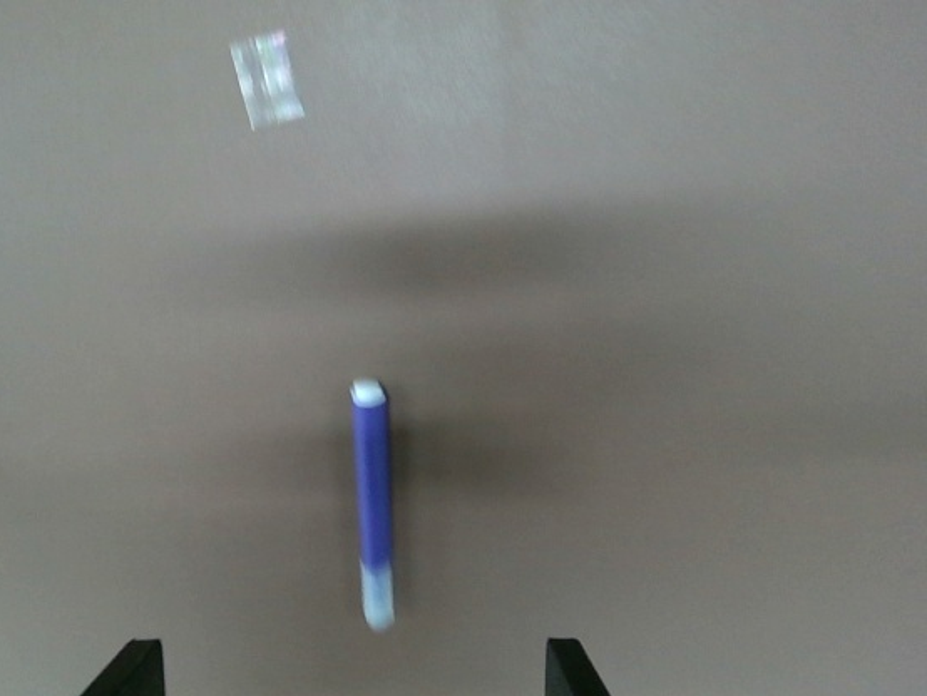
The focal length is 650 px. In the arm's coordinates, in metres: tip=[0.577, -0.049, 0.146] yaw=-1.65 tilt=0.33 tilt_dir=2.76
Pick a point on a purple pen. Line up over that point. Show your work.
Purple pen: pixel (367, 394)
Where the gripper would land: (407, 411)
Error right in the picture ≈ -0.017 m
Error up in the picture ≈ 0.012 m
Picture right, in the arm's axes = (cos(yaw), sin(yaw)) = (cos(-1.65), sin(-1.65)) = (-0.079, -0.997)
Picture up, in the arm's axes = (-sin(yaw), cos(yaw)) = (0.997, -0.079)
Move = error right · picture right + error up · picture up = -0.017 · (-0.079, -0.997) + 0.012 · (0.997, -0.079) = (0.013, 0.016) m
Target = tip + move = (0.577, -0.049) + (0.013, 0.016) = (0.590, -0.033) m
Distance to move = √(0.013² + 0.016²) = 0.021 m
Lined up before the move (within 0.02 m)? 0.021 ≥ 0.02, so no
